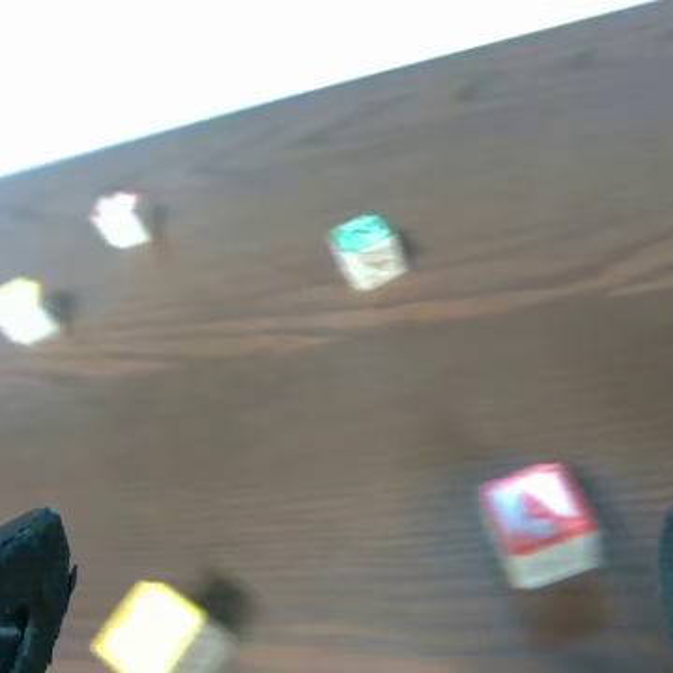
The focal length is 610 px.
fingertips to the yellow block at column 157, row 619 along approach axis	9.0 cm
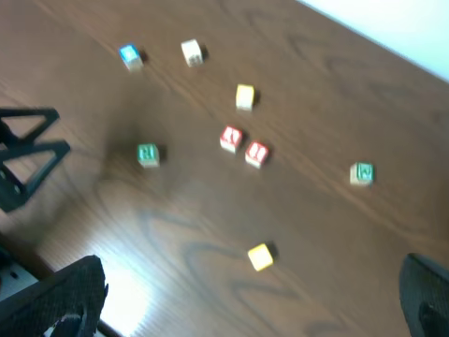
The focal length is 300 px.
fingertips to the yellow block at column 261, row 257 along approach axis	30.3 cm
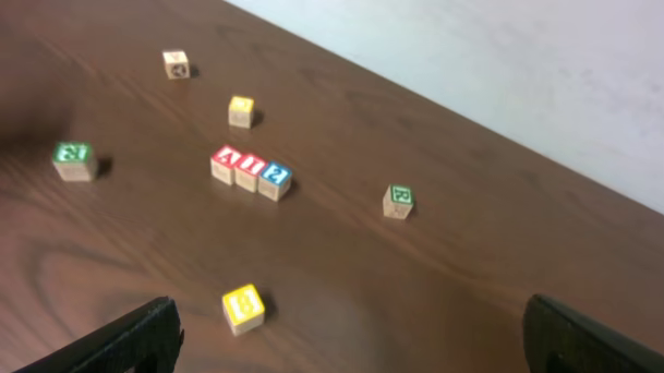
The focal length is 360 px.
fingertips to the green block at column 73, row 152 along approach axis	29.4 cm
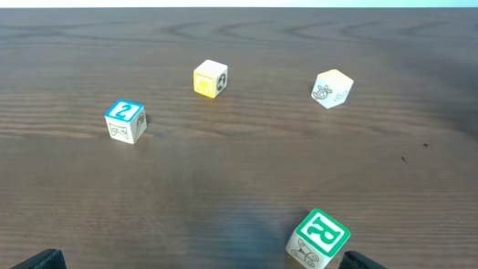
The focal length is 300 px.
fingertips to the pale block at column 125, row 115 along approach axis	20.7 cm
